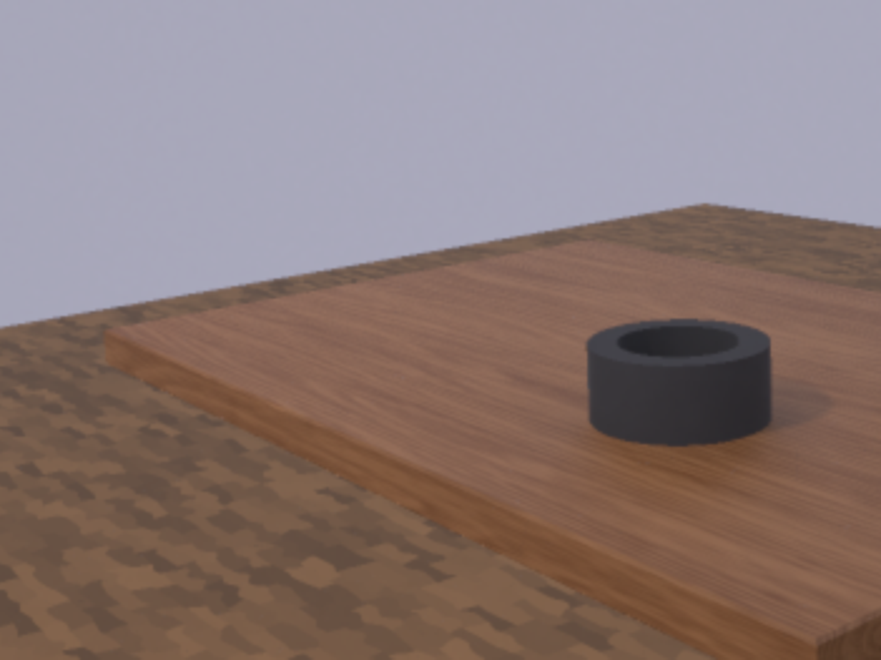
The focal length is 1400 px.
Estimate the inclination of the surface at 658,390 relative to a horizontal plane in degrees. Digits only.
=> 90
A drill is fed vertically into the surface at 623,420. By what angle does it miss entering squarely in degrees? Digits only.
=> 90
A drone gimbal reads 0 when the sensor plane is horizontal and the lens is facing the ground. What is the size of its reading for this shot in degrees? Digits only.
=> 76
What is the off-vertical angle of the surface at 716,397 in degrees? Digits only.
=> 0
